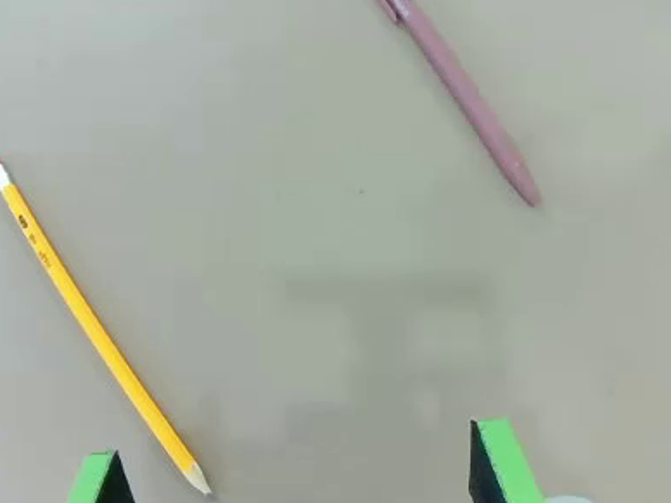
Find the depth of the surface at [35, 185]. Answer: 27.1 cm
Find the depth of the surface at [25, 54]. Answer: 28.1 cm
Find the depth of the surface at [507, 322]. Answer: 24.4 cm
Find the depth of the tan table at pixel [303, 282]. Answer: 25.3 cm
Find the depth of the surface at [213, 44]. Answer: 27.1 cm
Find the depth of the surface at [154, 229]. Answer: 26.2 cm
